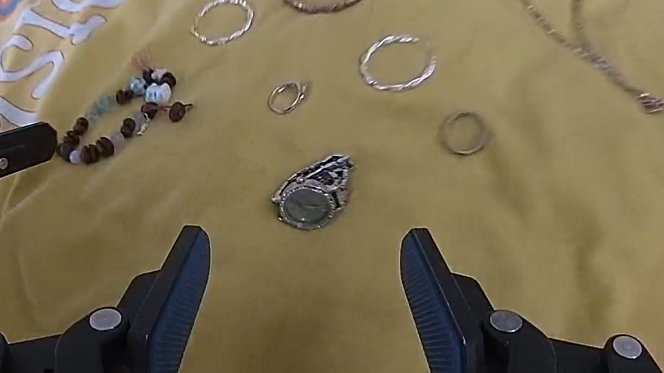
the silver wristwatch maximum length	0.040 m
